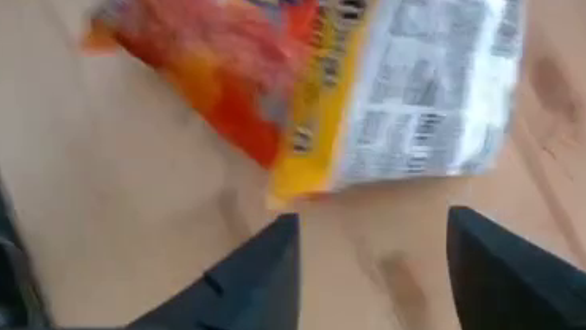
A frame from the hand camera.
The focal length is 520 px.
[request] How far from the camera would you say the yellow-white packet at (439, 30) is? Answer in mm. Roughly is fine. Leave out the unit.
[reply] 146
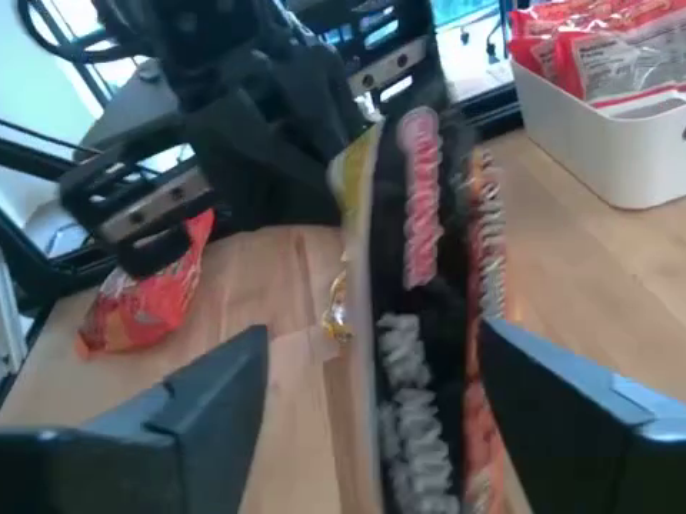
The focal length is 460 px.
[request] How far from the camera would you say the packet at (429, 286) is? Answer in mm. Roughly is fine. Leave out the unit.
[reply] 126
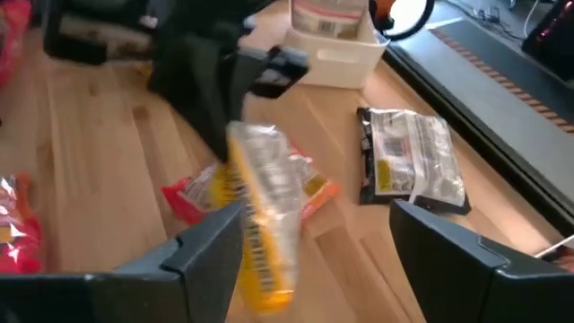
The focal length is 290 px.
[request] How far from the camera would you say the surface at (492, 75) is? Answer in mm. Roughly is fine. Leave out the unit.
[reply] 2073
